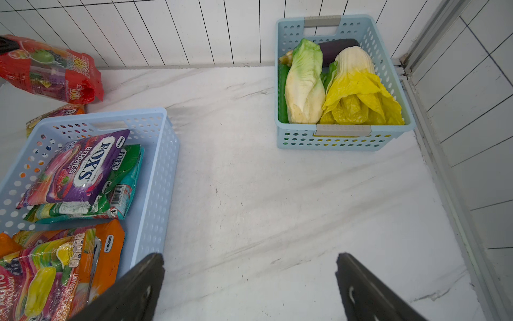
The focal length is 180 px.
Check the distance from my fingertips to the basket located at (x=300, y=136). Give it in m. Reply in plain English.
=> Distance from the claw tips to the basket located at (x=300, y=136) is estimated at 0.25 m.
To grab the purple candy bag located at (x=72, y=179), do I steer left or right? Reply in plain English.
=> The side of the gripper that the purple candy bag located at (x=72, y=179) is on is the left.
Is the purple candy bag located at (x=72, y=179) beyond where the jaws end up after a 0.5 m advance along their pointing direction? Reply YES or NO.
=> NO
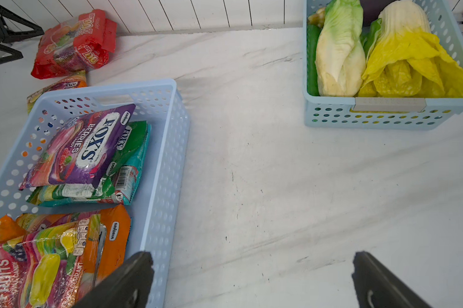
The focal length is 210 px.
Check the distance from my fingertips to the purple candy bag located at (x=75, y=159). Give it in m. Reply in plain English.
=> Distance from the claw tips to the purple candy bag located at (x=75, y=159) is estimated at 0.33 m.
To grab the basket located at (x=416, y=114), do I steer left or right? Reply in plain English.
=> The side of the gripper that the basket located at (x=416, y=114) is on is the right.
Is the basket located at (x=416, y=114) beyond where the jaws end up after a 0.093 m advance along their pointing direction? Reply YES or NO.
=> YES
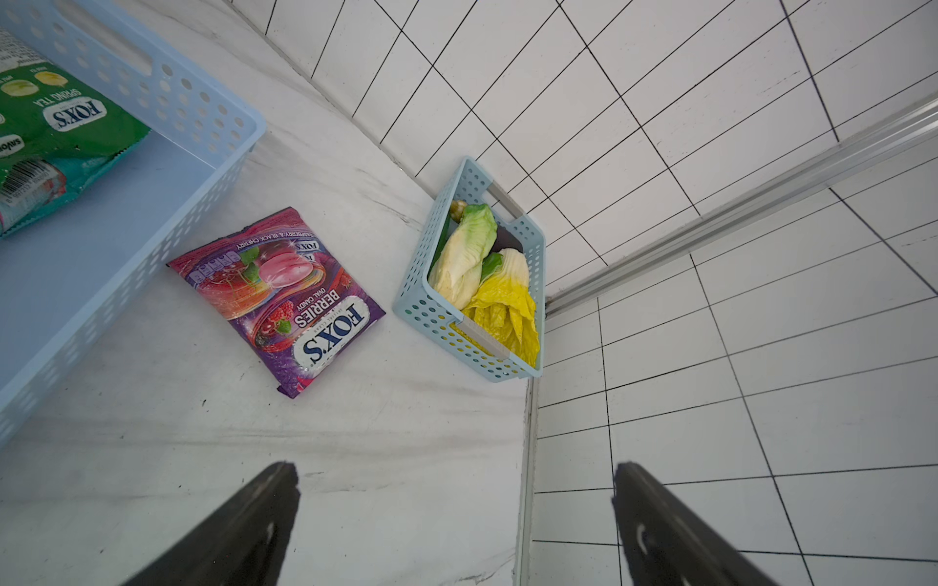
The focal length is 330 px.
Check the distance from my fingertips to the green bag located at (x=66, y=131). Give it in m. Reply in plain English.
=> Distance from the claw tips to the green bag located at (x=66, y=131) is estimated at 0.37 m.
To grab the basket located at (x=421, y=306), do I steer left or right? Reply in plain English.
=> The side of the gripper that the basket located at (x=421, y=306) is on is the left.
Is the basket located at (x=421, y=306) beyond where the jaws end up after a 0.2 m advance along their pointing direction? Reply YES or NO.
=> YES
